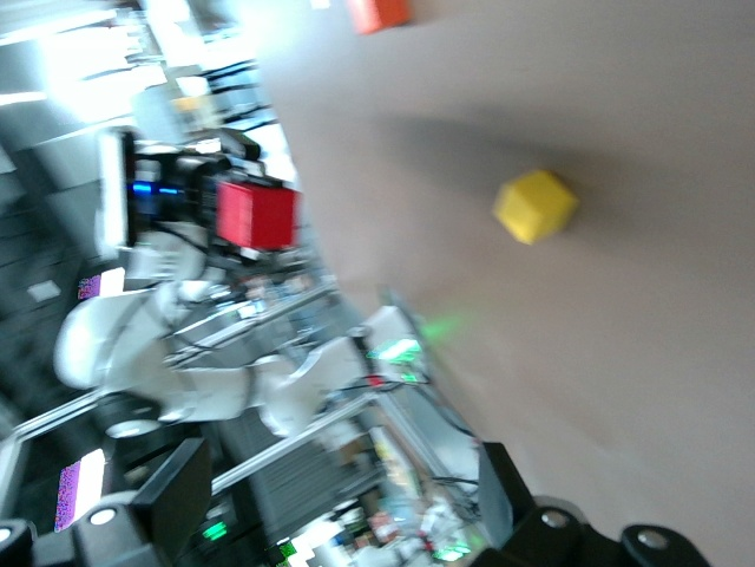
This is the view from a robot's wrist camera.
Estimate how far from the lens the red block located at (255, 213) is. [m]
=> 0.401 metres
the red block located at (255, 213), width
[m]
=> 0.054 metres
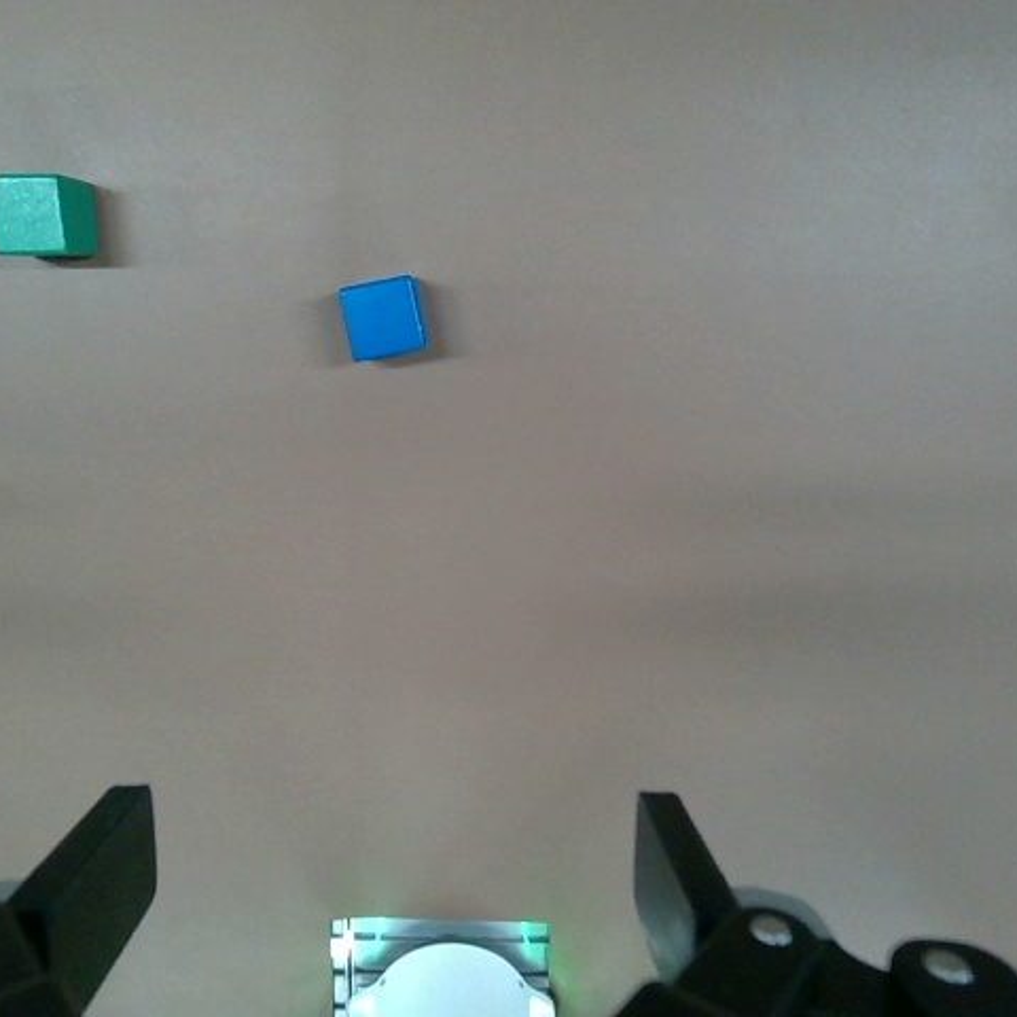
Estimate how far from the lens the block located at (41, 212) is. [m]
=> 0.527 metres
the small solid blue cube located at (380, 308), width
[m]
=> 0.052 metres
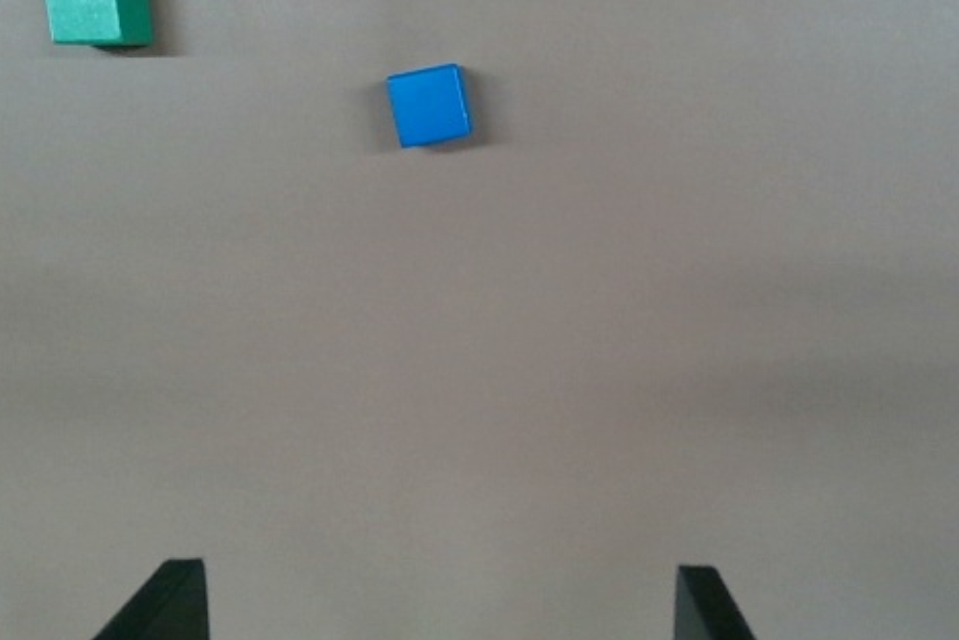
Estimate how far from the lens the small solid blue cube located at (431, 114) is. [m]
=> 0.551 metres
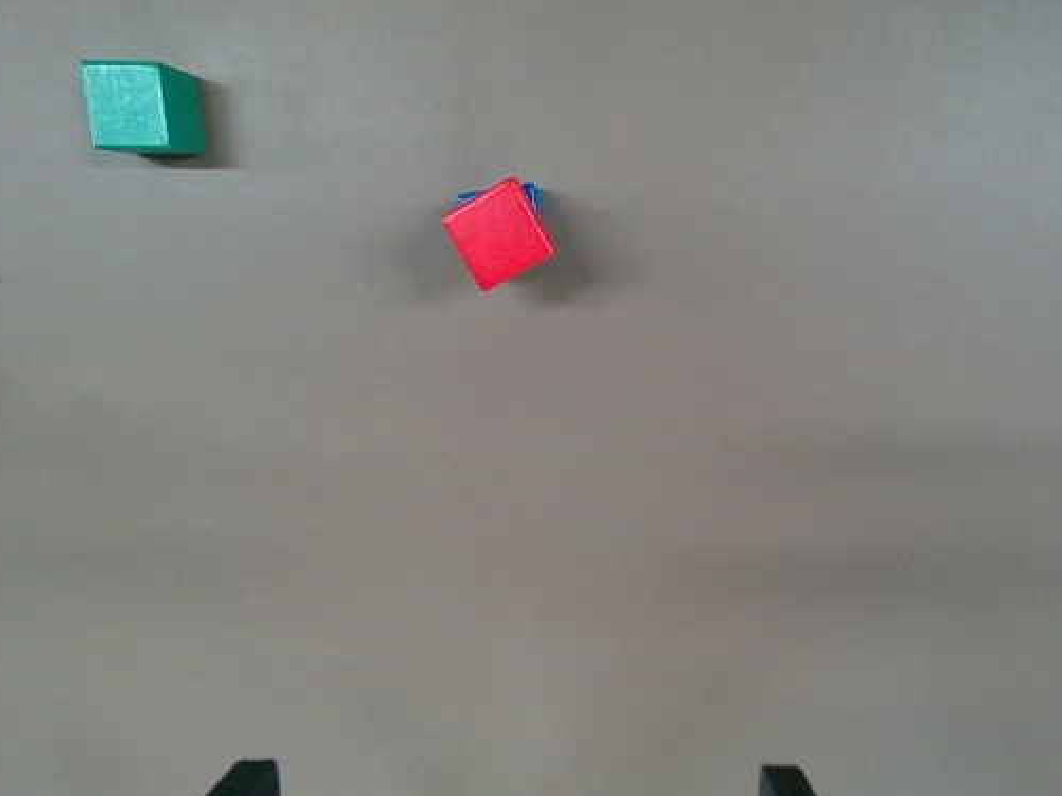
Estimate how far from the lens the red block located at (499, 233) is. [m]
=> 0.479 metres
